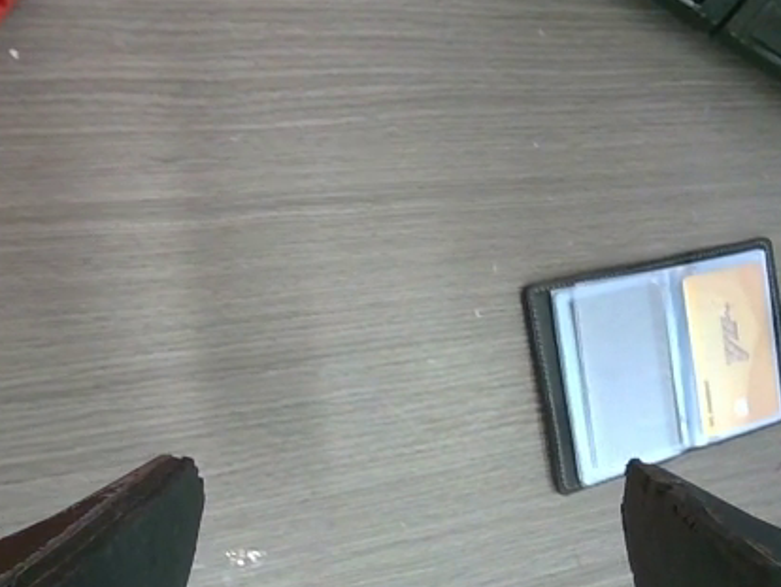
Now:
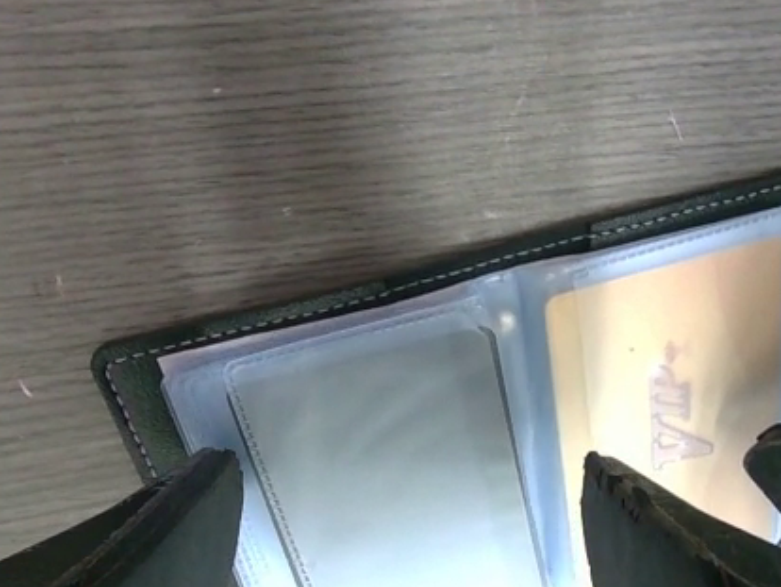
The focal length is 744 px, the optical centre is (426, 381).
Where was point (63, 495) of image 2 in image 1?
[483, 367]
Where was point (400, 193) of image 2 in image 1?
[607, 237]
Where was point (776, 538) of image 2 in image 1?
[772, 408]
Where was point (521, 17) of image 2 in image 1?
[641, 176]
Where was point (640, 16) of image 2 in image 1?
[678, 176]
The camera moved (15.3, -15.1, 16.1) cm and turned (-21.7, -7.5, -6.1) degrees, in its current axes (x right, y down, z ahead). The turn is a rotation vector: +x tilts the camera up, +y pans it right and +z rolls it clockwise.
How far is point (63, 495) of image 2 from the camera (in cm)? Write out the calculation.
Same point in image 1: (483, 367)
Lens distortion: small
Without the rotation = (483, 367) rotated by (21.7, 7.5, 6.1) degrees = (610, 78)
Disparity in x = 610 - 63 = 547 px
Pixels from centre = 610 - 426 = 184 px
Depth = (focal length * move right - pixels from centre * move ahead) / disparity = (744 * 15.3 - 184 * 16.1) / 547 = (11383.2 - 2962.4) / 547 = 8420.8 / 547 = 15.4 cm
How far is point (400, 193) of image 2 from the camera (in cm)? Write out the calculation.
Same point in image 1: (607, 237)
Lens distortion: small
Without the rotation = (607, 237) rotated by (21.7, 7.5, 6.1) degrees = (790, -79)
Disparity in x = 790 - 400 = 390 px
Pixels from centre = 790 - 426 = 364 px
Depth = (focal length * move right - pixels from centre * move ahead) / disparity = (744 * 15.3 - 364 * 16.1) / 390 = (11383.2 - 5860.4) / 390 = 5522.8 / 390 = 14.2 cm
